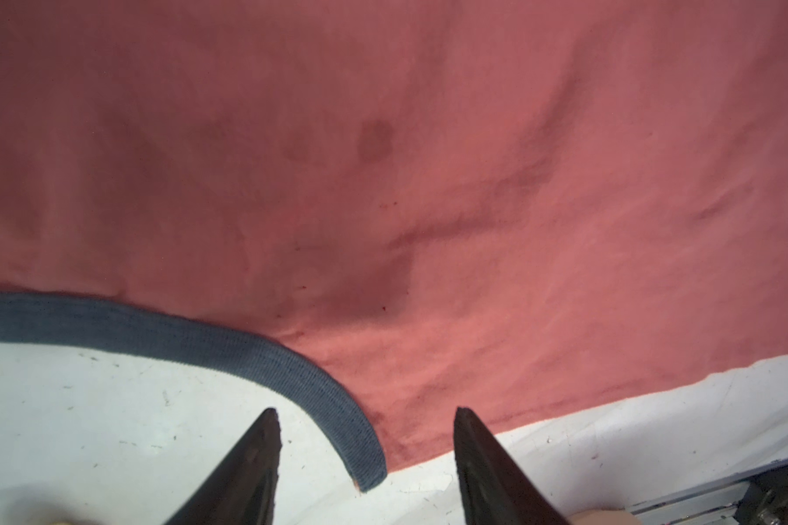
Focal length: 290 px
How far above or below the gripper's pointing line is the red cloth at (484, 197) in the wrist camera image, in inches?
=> Estimate: 2.2 inches up.
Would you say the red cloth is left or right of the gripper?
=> I'm going with right.
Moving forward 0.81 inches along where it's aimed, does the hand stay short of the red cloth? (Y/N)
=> Y
